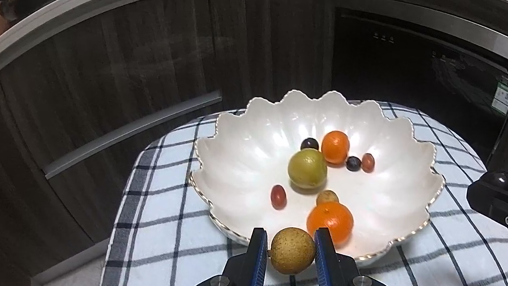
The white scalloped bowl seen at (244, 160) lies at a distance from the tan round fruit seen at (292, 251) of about 24.1 centimeters.
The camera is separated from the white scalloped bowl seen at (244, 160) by 33.5 centimeters.
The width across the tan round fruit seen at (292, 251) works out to 2.2 centimeters.
